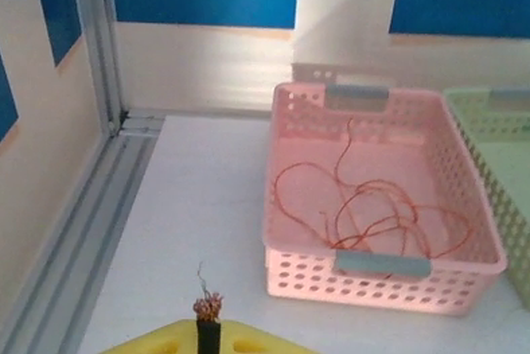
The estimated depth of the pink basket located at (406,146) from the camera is 27.4 inches.
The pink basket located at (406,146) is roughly 9.2 inches across.
